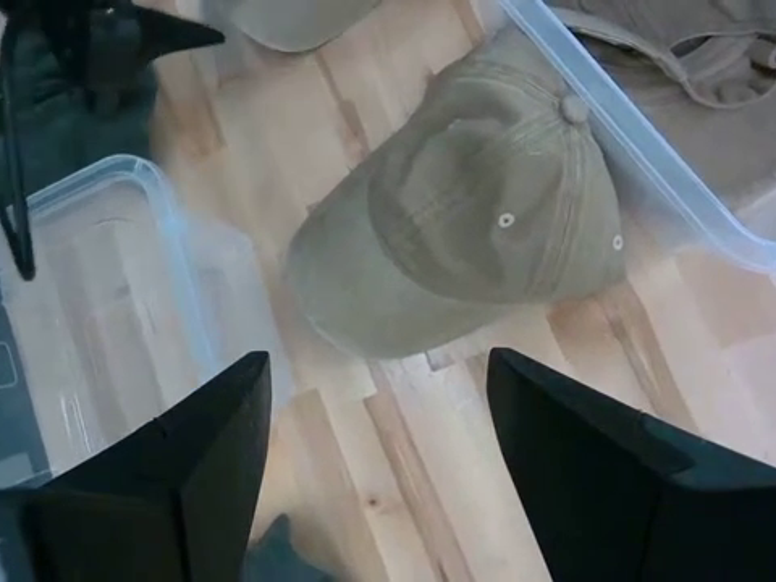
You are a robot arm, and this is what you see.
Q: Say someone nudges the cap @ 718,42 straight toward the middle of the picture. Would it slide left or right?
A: Left.
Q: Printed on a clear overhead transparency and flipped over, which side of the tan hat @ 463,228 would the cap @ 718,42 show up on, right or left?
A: Left.
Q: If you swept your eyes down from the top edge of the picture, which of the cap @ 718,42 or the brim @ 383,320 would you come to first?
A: The cap.
